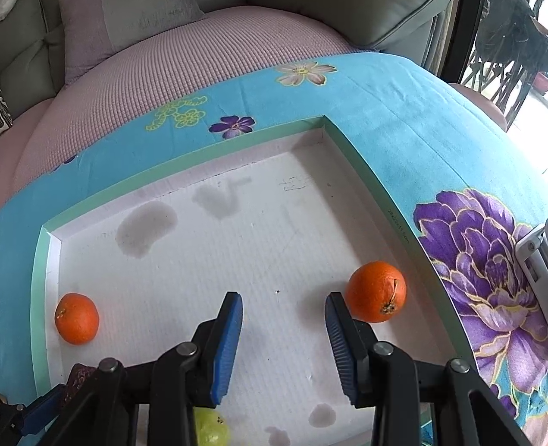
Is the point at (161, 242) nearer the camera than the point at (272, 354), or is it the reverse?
The point at (272, 354).
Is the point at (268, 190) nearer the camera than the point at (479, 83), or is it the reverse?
The point at (268, 190).
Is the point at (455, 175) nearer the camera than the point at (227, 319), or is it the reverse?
The point at (227, 319).
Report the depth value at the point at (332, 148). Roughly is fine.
Approx. 0.22 m.
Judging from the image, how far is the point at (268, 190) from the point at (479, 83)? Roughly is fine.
Approx. 1.30 m.
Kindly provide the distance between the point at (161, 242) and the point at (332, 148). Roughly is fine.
Approx. 0.16 m.
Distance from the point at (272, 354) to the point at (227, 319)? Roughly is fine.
Approx. 0.07 m.
